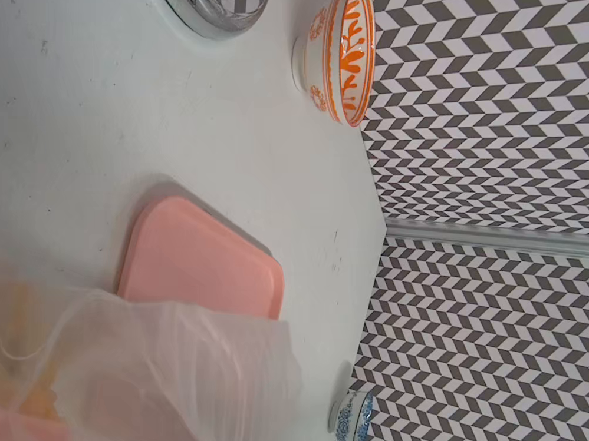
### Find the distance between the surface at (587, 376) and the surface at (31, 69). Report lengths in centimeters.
~92.1 centimeters

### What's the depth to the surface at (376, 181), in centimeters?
~86.1 centimeters

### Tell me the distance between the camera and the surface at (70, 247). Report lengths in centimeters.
~21.1 centimeters

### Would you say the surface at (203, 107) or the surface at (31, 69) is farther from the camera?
the surface at (203, 107)

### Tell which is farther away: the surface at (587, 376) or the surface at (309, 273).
the surface at (587, 376)

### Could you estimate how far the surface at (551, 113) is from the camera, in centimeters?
~61.5 centimeters

